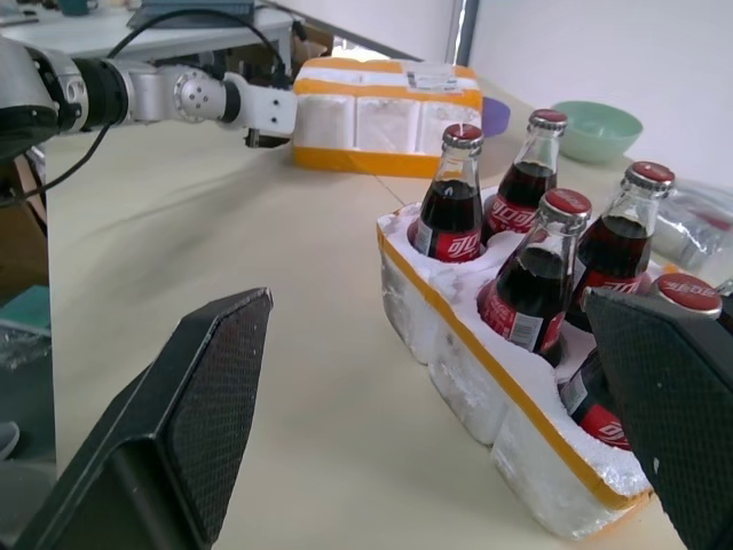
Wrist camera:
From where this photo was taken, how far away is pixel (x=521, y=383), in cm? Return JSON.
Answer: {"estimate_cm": 25.0}
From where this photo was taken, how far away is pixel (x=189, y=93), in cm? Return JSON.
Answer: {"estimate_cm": 45.5}
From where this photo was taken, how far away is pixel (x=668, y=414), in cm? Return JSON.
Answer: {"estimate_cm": 7.3}
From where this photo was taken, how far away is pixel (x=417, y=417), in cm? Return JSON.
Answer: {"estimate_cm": 33.7}
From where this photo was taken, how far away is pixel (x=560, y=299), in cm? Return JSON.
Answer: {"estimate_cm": 26.6}
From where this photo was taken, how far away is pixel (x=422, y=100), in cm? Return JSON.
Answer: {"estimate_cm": 55.9}
